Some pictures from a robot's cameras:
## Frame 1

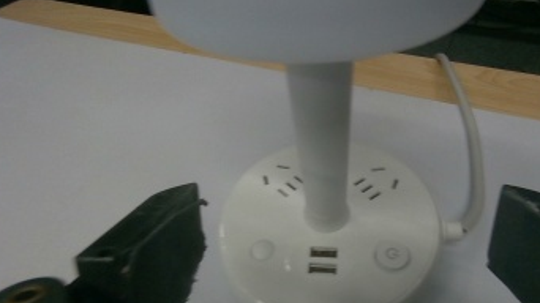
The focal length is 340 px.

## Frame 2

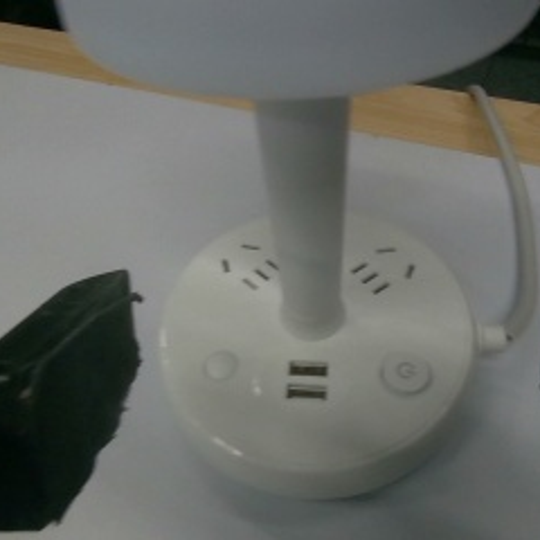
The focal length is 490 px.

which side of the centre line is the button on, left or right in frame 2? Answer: right
